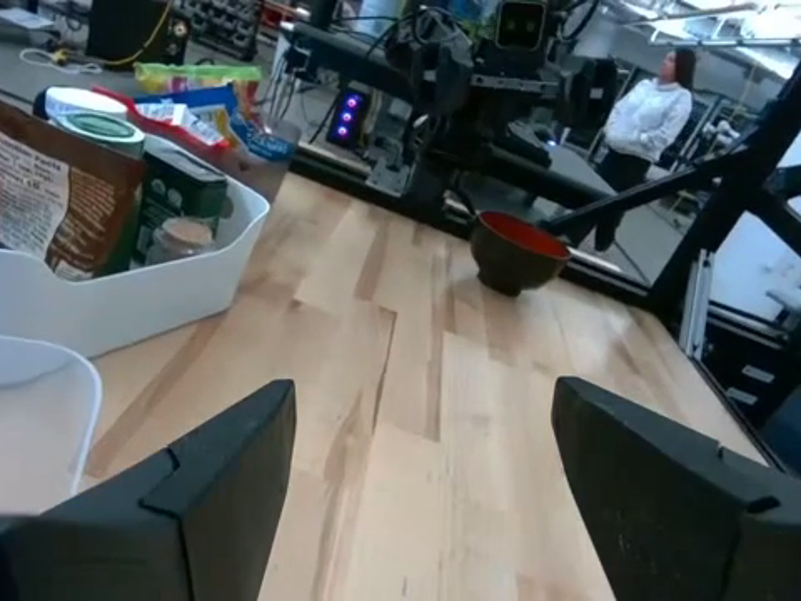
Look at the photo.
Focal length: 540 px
- the packet @ 60,181 depth along approach from the fingertips (meters): 0.174
- lateral correction for the packet @ 60,181: left
- required vertical end effector shift to the packet @ 60,181, wrist frame (meters): up by 0.023
